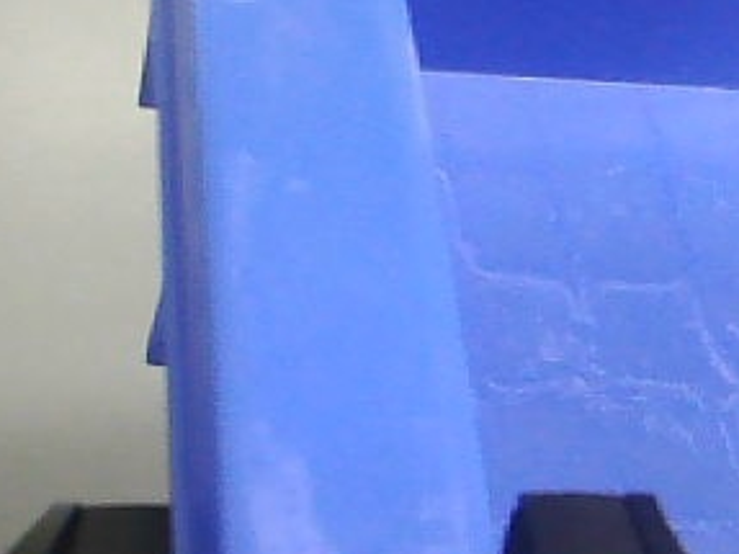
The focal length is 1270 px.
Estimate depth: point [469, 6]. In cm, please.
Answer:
28.4 centimetres
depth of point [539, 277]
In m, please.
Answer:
0.319 metres
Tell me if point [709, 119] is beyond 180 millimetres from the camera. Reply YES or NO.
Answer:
YES
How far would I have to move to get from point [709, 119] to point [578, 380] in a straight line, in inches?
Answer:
3.3 inches
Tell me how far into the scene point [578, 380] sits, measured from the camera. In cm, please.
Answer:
30.0 centimetres
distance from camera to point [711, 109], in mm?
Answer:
331 millimetres
